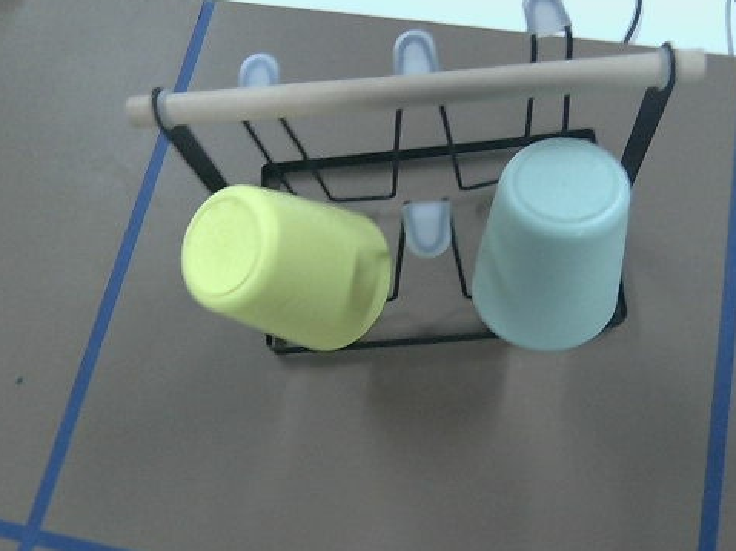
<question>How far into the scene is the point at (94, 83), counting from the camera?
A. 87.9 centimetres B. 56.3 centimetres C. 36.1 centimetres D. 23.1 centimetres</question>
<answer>B. 56.3 centimetres</answer>
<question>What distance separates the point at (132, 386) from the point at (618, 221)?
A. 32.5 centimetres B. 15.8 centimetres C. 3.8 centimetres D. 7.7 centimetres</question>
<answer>A. 32.5 centimetres</answer>
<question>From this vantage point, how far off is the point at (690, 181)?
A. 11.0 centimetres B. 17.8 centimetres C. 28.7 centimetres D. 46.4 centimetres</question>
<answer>D. 46.4 centimetres</answer>
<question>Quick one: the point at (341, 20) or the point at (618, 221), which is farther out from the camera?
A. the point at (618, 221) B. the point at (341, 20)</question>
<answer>B. the point at (341, 20)</answer>
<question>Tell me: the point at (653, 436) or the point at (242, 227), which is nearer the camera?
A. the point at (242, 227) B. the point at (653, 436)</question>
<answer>A. the point at (242, 227)</answer>
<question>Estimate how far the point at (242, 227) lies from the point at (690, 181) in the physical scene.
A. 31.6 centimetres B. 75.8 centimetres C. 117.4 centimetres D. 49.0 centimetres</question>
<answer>A. 31.6 centimetres</answer>
